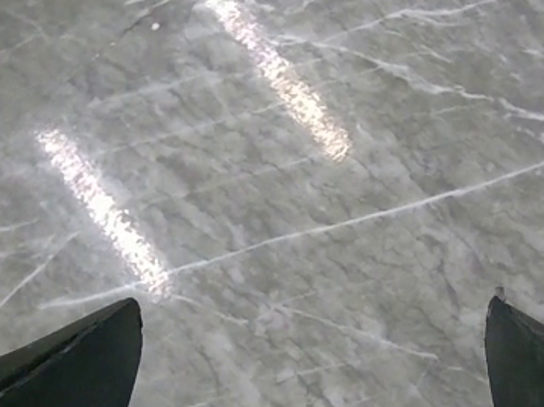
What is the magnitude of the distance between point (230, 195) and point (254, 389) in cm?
10.9

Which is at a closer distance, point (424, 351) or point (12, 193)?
point (424, 351)

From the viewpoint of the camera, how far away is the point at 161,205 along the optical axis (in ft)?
1.137

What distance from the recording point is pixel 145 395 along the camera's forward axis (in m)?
0.336

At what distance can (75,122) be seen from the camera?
0.360 m

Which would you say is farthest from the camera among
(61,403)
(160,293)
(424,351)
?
(160,293)

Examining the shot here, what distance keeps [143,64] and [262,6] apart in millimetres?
76

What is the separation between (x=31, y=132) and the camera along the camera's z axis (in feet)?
1.191

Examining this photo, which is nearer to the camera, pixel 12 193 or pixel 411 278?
pixel 411 278

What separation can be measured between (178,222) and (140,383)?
93 mm

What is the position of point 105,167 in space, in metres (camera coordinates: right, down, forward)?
(-0.094, -0.020, 0.354)

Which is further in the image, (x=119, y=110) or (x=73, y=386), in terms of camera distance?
(x=119, y=110)

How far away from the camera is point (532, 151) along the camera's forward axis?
320mm

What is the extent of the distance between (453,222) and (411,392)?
96 millimetres

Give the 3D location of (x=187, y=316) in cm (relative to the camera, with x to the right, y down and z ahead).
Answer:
(-4.7, 6.4, 33.7)

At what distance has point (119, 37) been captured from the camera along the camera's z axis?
36.2cm

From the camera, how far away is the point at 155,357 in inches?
13.28

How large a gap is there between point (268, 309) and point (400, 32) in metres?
0.172

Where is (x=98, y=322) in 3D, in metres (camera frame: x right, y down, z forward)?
(-0.036, 0.025, 0.127)

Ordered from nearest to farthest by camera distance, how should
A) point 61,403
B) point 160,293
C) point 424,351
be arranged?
point 61,403
point 424,351
point 160,293

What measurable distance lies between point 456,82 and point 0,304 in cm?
28.8

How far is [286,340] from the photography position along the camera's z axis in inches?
12.90

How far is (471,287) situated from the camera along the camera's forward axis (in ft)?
1.037
